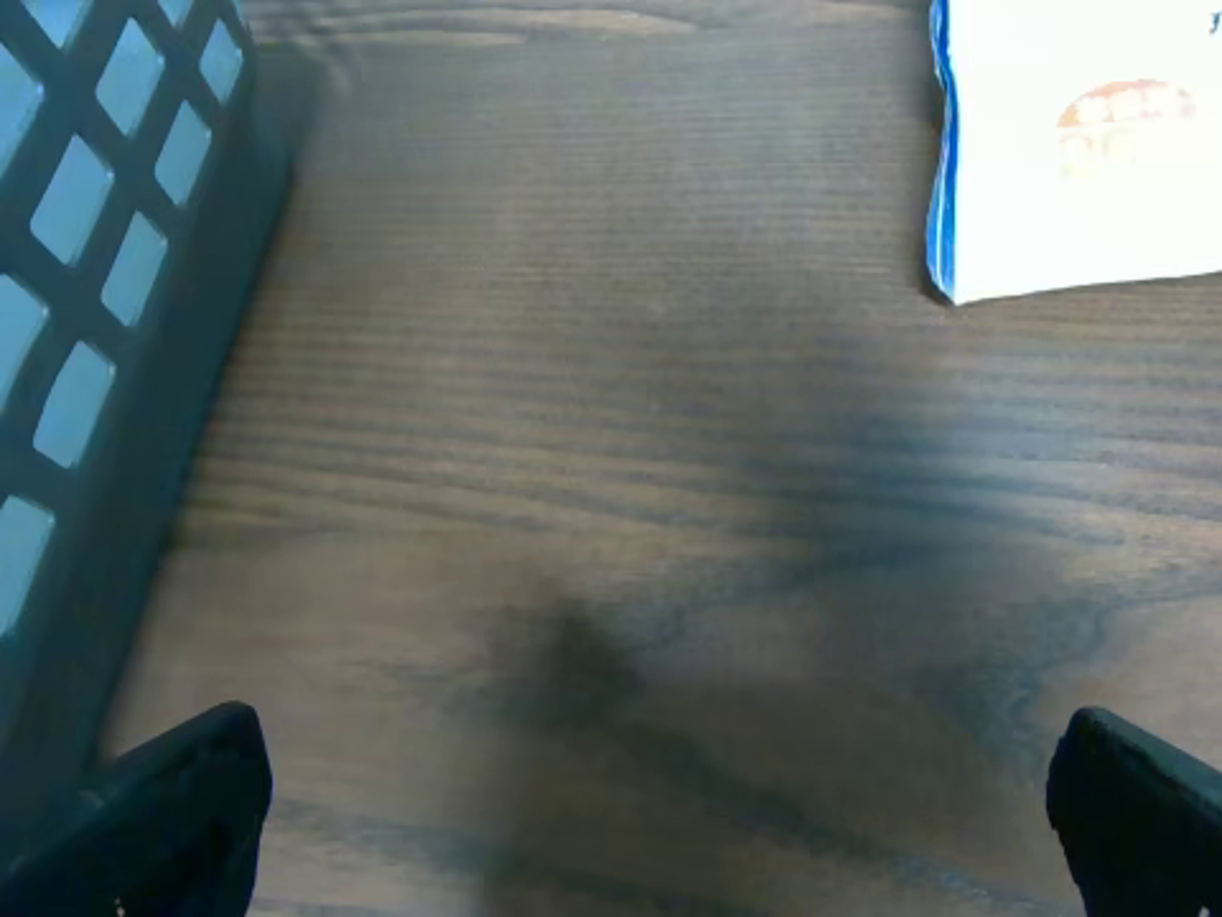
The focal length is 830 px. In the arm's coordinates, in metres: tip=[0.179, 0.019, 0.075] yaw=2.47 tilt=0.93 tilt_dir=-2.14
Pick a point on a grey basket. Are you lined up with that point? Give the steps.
Grey basket: pixel (62, 169)
Spot straight below the gripper: (701, 808)
Offset right in the picture ≈ -0.118 m
Offset up in the picture ≈ 0.110 m
Picture right, in the arm's axes = (cos(yaw), sin(yaw)) = (cos(2.47), sin(2.47)) = (-0.783, 0.622)
Picture up, in the arm's axes = (-sin(yaw), cos(yaw)) = (-0.622, -0.783)
Move = offset right * picture right + offset up * picture up = -0.118 * (-0.783, 0.622) + 0.110 * (-0.622, -0.783) = (0.024, -0.160) m
New position = tip + move = (0.179, 0.019) + (0.024, -0.160) = (0.203, -0.141) m
Length of the move = sqrt(0.024^2 + (-0.160)^2) = 0.162 m
Lined up (within 0.02 m)? 0.162 >= 0.02, so no
